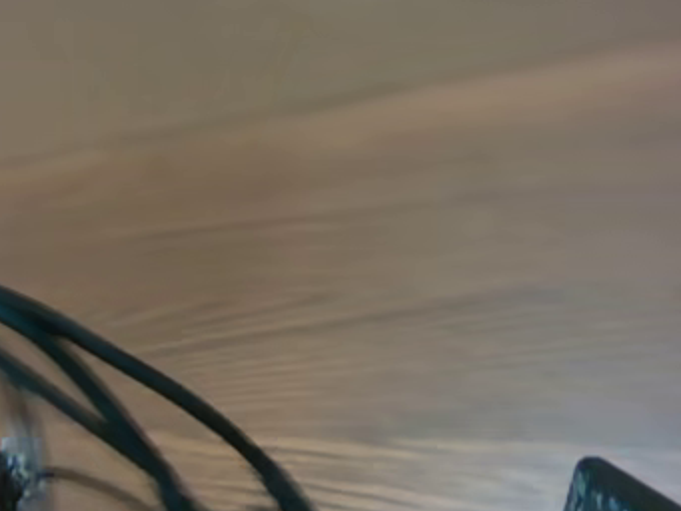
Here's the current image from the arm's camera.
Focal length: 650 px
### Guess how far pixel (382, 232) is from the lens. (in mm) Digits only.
543

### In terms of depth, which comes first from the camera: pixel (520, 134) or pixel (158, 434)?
pixel (158, 434)

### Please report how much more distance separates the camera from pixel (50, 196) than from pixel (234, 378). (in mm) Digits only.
260

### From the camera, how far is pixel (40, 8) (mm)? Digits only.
658

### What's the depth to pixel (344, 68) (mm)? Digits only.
656

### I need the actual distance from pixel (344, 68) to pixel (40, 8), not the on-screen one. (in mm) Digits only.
325

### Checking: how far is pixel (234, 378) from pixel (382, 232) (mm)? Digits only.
169

